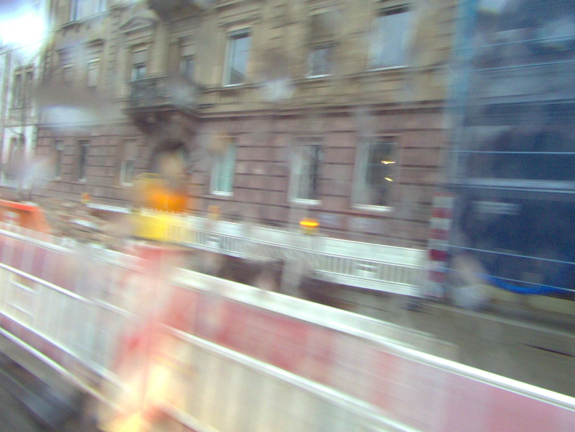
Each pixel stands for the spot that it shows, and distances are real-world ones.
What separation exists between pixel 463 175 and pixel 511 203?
2.08m

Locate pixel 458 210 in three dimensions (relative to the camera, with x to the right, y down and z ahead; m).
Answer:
(3.99, -0.13, 8.12)

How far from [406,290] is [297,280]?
229 cm

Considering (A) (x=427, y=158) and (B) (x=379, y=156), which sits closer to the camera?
(A) (x=427, y=158)

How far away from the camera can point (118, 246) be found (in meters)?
5.68

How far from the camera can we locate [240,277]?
21.6 feet

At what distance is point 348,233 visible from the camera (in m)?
9.56

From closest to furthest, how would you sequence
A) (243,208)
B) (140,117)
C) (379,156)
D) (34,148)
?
1. (243,208)
2. (379,156)
3. (140,117)
4. (34,148)

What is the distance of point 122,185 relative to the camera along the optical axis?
15608mm

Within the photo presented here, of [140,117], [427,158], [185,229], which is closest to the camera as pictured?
[185,229]

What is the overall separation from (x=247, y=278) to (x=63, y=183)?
15.4m

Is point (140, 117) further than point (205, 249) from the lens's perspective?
Yes

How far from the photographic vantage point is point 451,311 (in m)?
6.53

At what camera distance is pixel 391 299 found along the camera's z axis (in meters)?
7.02

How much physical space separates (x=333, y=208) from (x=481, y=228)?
4.10 metres

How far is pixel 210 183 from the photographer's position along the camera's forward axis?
12526 millimetres

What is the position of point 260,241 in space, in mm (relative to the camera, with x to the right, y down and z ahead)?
(-642, 582, 8598)

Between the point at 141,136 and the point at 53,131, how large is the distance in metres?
7.38

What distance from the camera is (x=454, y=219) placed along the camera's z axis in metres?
7.96

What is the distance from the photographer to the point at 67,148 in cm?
1796

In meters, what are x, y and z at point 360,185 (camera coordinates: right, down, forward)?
(2.04, -0.81, 9.72)

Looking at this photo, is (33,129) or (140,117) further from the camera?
(33,129)

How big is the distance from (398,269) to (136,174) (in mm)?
11044
